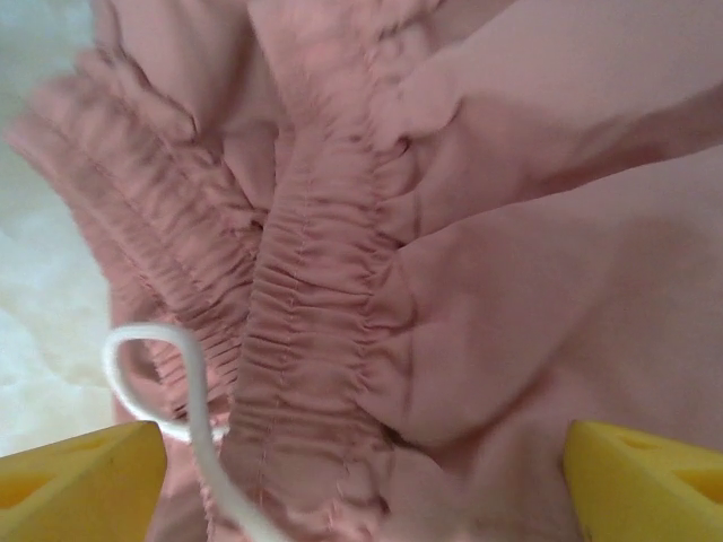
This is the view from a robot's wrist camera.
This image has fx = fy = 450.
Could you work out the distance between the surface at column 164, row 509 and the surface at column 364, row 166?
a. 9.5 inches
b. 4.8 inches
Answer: b.
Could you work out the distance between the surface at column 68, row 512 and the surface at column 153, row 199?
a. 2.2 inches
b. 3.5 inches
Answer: b.
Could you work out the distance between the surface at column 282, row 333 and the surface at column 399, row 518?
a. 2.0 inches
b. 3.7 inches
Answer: a.
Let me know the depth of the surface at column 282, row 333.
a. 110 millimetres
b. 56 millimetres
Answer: a.
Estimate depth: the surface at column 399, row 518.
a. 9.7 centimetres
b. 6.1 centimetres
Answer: a.
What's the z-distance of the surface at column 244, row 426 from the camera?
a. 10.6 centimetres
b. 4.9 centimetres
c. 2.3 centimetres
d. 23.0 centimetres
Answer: a.
